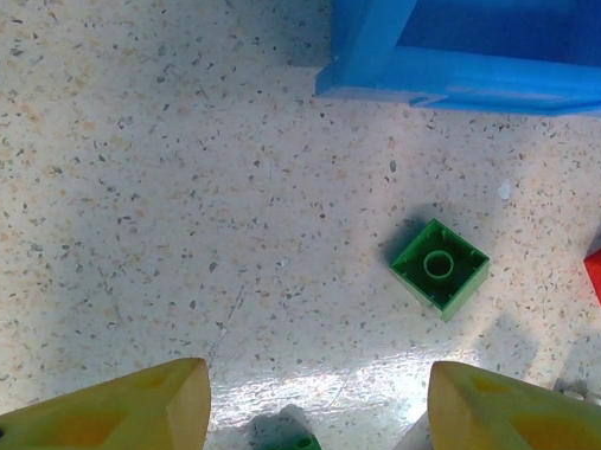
Let me know the depth of the spot at (410, 334). -> 230 mm.
Let me know the depth of the spot at (206, 288). -> 204 mm.
Let me know the depth of the green brick at (441, 268). -> 210 mm.
Let me know the depth of the spot at (536, 150). -> 234 mm.
